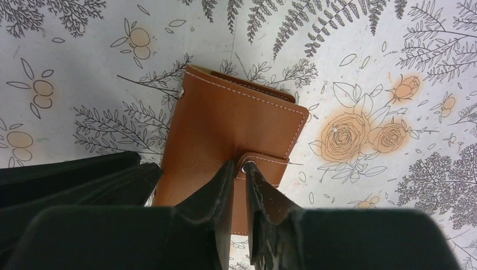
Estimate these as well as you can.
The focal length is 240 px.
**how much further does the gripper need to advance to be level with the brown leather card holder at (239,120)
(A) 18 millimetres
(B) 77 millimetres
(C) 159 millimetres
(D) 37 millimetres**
A

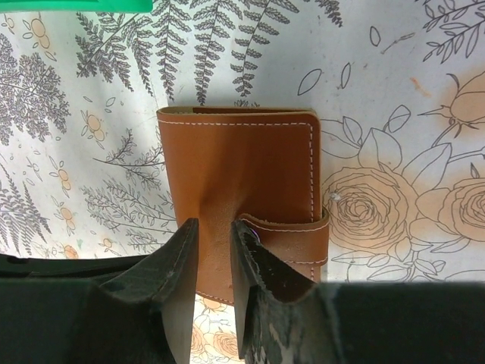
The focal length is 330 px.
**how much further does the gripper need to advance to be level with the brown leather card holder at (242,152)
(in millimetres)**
14 millimetres

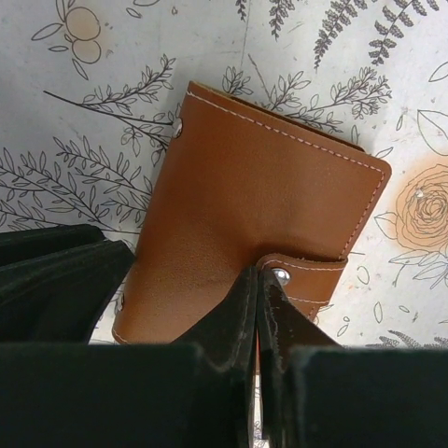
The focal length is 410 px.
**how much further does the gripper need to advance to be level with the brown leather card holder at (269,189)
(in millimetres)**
20 millimetres

